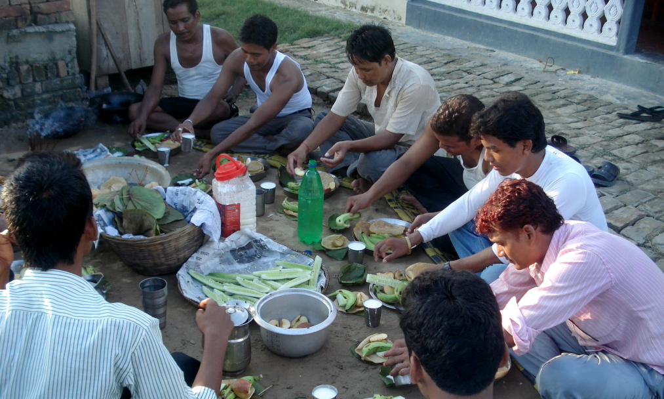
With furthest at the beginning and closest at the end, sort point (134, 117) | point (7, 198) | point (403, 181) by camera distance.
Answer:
1. point (134, 117)
2. point (403, 181)
3. point (7, 198)

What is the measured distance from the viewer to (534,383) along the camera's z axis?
121 inches

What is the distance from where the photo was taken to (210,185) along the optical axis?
495 cm

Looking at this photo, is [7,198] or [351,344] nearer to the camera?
[7,198]

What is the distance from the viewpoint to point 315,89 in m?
7.48

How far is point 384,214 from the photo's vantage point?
15.8 feet

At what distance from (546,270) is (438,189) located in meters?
2.14

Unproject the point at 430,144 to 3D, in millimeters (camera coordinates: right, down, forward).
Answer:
(732, -405, 4312)

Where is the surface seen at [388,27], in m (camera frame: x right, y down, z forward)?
(0.96, -2.91, 9.90)

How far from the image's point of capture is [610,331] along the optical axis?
8.54 ft

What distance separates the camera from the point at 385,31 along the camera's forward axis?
14.3ft

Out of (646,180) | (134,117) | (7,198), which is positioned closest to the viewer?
(7,198)

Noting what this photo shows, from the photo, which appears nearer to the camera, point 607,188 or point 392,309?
point 392,309

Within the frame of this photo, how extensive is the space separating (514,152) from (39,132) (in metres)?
4.76

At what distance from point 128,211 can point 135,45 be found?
3.95 metres

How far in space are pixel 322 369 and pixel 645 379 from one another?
156cm

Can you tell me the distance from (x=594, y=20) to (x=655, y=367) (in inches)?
240

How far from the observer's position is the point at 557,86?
24.1ft

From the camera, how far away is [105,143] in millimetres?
6031

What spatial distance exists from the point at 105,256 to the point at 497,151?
9.01ft

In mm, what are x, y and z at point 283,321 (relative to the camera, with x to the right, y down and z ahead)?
(-275, 690, 3307)

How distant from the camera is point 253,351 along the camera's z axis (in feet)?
10.8

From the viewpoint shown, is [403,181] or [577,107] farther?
[577,107]
